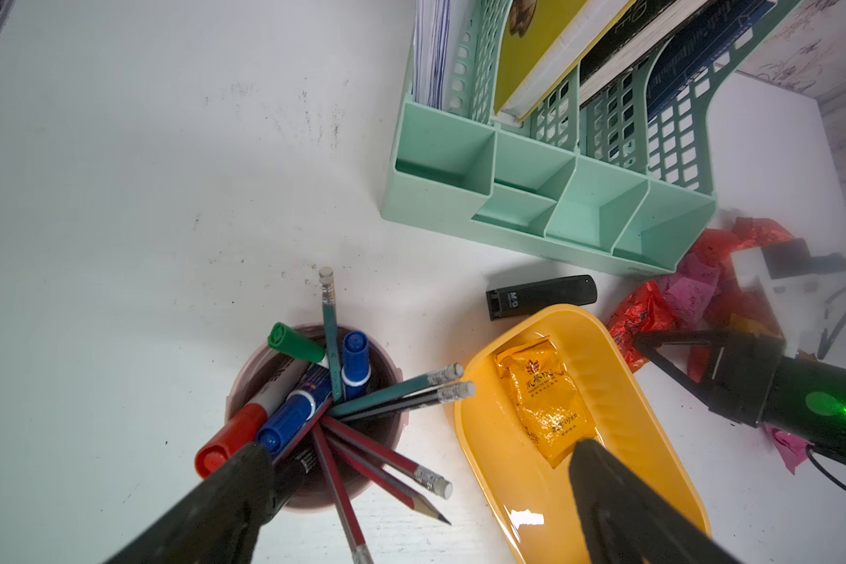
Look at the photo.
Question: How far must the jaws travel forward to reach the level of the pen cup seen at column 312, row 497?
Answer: It's 1.6 in.

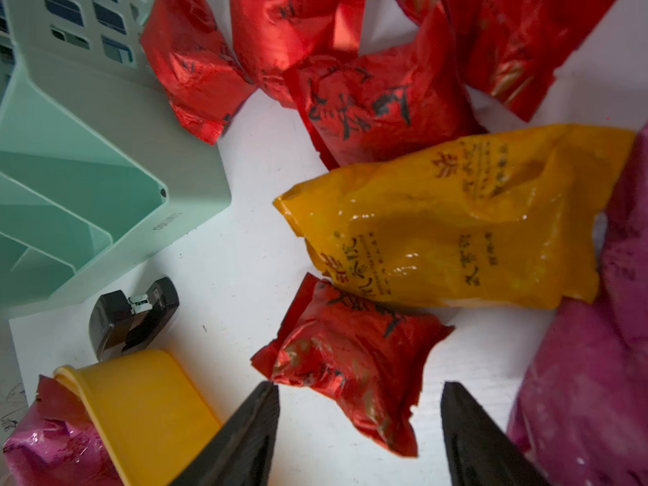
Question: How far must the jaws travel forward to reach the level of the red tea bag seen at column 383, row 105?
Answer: It's 1.6 in.

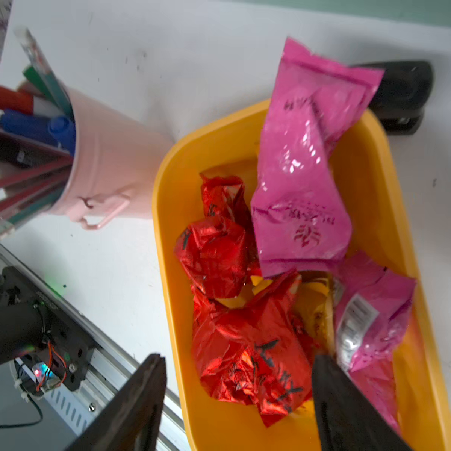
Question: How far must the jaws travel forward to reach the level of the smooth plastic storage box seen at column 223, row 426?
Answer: It's 1.6 in.

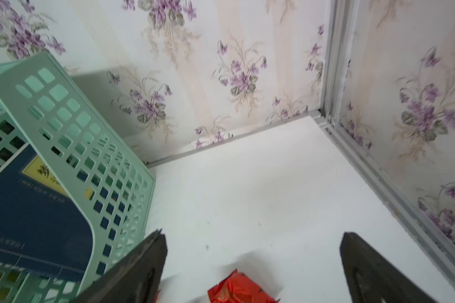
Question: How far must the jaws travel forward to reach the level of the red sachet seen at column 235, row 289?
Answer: It's 2.3 in.

